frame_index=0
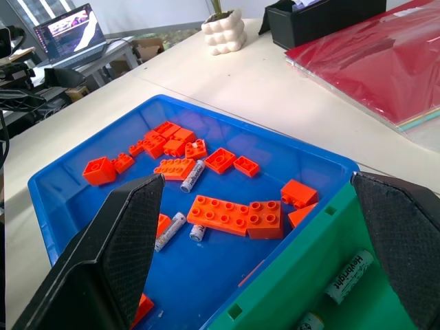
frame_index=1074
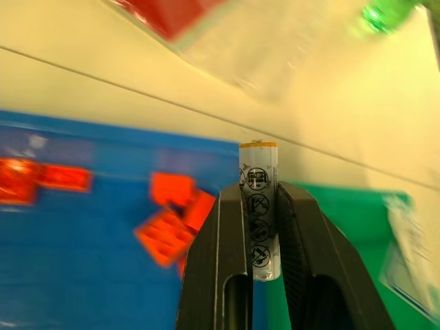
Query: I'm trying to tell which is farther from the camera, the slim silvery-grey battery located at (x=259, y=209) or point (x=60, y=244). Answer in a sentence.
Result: Between the slim silvery-grey battery located at (x=259, y=209) and point (x=60, y=244), the greater distance from the camera belongs to point (x=60, y=244).
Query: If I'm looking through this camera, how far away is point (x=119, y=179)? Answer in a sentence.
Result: The camera sees point (x=119, y=179) at a depth of 22.0 centimetres.
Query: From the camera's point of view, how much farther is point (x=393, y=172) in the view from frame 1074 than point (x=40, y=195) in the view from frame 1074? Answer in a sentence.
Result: Relative to the camera, point (x=393, y=172) in the view from frame 1074 is deeper than point (x=40, y=195) in the view from frame 1074 by 16.3 centimetres.
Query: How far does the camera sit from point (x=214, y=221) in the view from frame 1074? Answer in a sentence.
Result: Point (x=214, y=221) in the view from frame 1074 has a depth from the camera of 7.2 centimetres.
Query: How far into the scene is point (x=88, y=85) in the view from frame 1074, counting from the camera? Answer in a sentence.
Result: Point (x=88, y=85) in the view from frame 1074 is at a depth of 24.4 centimetres.
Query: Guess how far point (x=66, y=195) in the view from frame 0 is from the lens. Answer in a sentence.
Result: Looking through the camera, point (x=66, y=195) in the view from frame 0 is about 39.8 centimetres away.
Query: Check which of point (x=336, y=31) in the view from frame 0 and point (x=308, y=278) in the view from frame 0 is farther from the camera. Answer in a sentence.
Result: Between point (x=336, y=31) in the view from frame 0 and point (x=308, y=278) in the view from frame 0, the greater distance from the camera belongs to point (x=336, y=31) in the view from frame 0.
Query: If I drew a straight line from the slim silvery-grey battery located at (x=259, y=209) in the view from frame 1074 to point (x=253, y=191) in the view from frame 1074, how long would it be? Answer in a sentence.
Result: From the slim silvery-grey battery located at (x=259, y=209) in the view from frame 1074 to point (x=253, y=191) in the view from frame 1074 it is 0.6 centimetres.
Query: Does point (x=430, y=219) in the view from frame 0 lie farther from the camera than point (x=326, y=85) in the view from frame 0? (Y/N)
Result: N
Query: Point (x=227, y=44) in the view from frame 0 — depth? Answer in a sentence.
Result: In camera coordinates, point (x=227, y=44) in the view from frame 0 has a depth of 68.0 centimetres.
